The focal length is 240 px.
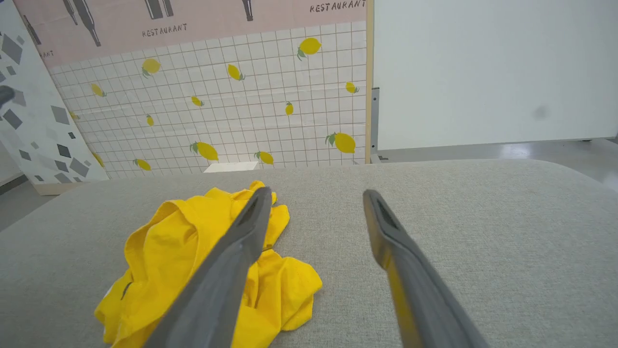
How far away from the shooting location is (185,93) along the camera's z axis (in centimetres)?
91.6

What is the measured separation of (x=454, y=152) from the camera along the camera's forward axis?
115.6cm

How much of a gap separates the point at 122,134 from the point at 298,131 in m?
0.784

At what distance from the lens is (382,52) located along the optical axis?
0.965 meters

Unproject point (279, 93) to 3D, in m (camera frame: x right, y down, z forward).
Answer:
(-0.111, -0.296, 0.892)

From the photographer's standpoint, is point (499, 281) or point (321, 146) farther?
point (321, 146)

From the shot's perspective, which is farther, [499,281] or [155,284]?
[499,281]

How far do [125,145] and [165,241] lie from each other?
1.122 metres

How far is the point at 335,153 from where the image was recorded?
0.997 meters

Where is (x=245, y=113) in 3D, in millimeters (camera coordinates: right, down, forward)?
(-252, -234, 940)

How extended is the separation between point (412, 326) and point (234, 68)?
0.951 meters

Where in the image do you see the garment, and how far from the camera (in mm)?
(178, 255), 199 mm

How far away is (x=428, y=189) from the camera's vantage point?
1.206 feet

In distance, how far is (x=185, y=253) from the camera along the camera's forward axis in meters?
0.200

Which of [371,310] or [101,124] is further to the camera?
[101,124]

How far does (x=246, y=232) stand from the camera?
3.23 inches

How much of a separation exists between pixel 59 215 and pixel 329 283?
0.501m

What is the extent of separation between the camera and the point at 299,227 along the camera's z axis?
12.28 inches
